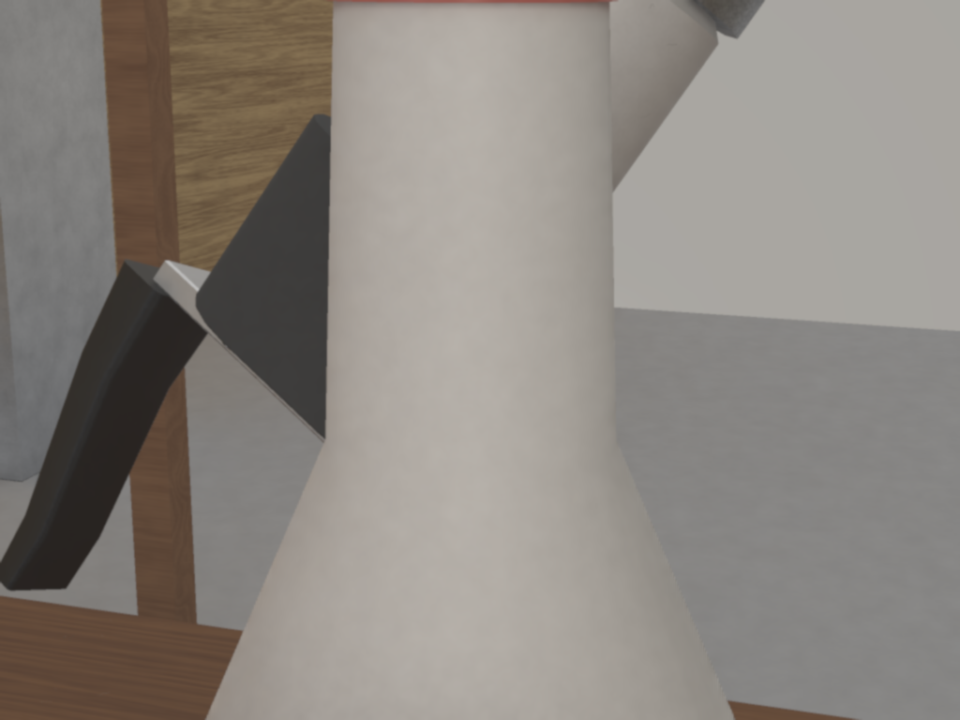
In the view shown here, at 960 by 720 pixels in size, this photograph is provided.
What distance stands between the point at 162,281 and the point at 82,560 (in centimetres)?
7.4

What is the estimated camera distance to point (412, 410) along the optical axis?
0.149 metres

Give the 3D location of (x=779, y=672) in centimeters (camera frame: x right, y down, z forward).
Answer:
(43.7, 45.6, 218.2)

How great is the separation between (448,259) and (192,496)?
2838mm

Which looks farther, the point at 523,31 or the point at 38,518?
the point at 38,518

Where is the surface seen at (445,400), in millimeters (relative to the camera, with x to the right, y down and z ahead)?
(-3, 4, 148)

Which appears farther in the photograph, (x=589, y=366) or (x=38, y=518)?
(x=38, y=518)

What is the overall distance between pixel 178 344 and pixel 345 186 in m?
0.206

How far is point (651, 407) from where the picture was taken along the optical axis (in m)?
3.526

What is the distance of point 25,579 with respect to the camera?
0.347 m

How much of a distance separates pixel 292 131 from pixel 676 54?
4.554 m

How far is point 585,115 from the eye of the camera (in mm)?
147

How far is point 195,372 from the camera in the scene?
12.542 ft

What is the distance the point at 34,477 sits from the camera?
3.020 meters

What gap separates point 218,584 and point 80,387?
7.253ft

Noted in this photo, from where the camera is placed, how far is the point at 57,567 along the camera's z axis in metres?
0.353

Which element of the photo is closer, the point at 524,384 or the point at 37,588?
the point at 524,384

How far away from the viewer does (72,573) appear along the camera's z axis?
0.359 metres

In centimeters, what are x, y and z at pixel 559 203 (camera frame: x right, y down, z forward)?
(0.8, -1.5, 14.6)

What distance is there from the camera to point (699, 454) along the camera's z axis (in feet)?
10.434

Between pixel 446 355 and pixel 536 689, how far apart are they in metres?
0.034
